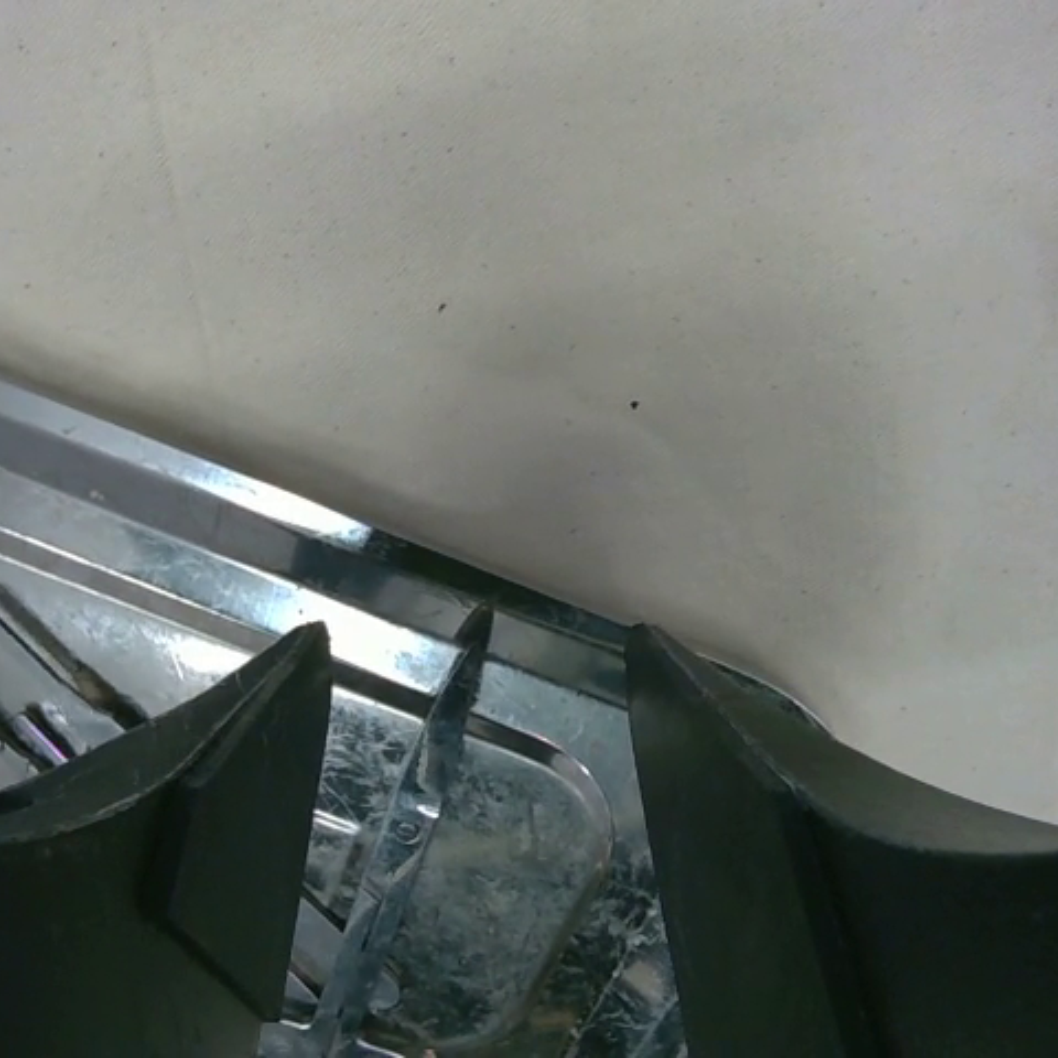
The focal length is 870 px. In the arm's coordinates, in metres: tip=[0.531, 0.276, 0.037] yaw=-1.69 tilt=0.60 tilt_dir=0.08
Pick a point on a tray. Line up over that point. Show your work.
Tray: pixel (206, 497)
Where the gripper would land: (486, 619)
Gap right in the picture ≈ -0.052 m
Gap up in the picture ≈ 0.022 m
Picture right, in the arm's axes = (cos(yaw), sin(yaw)) = (cos(-1.69), sin(-1.69)) = (-0.119, -0.993)
Picture up, in the arm's axes = (-sin(yaw), cos(yaw)) = (0.993, -0.119)
Move = gap right * picture right + gap up * picture up = -0.052 * (-0.119, -0.993) + 0.022 * (0.993, -0.119) = (0.028, 0.049) m
Goal = tip + move = (0.531, 0.276) + (0.028, 0.049) = (0.559, 0.325) m
Length of the move = sqrt(0.028^2 + 0.049^2) = 0.056 m
Lined up already (within 0.02 m)? 0.056 >= 0.02, so no
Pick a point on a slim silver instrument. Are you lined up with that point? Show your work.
Slim silver instrument: pixel (419, 818)
Where the gripper would land: (486, 619)
Gap right in the picture ≈ -0.015 m
Gap up in the picture ≈ -0.047 m
Picture right, in the arm's axes = (cos(yaw), sin(yaw)) = (cos(-1.69), sin(-1.69)) = (-0.119, -0.993)
Picture up, in the arm's axes = (-sin(yaw), cos(yaw)) = (0.993, -0.119)
Move = gap right * picture right + gap up * picture up = -0.015 * (-0.119, -0.993) + (-0.047) * (0.993, -0.119) = (-0.045, 0.020) m
Goal = tip + move = (0.531, 0.276) + (-0.045, 0.020) = (0.486, 0.296) m
Length of the move = sqrt((-0.045)^2 + 0.020^2) = 0.049 m
Lined up (within 0.02 m)? 0.049 >= 0.02, so no
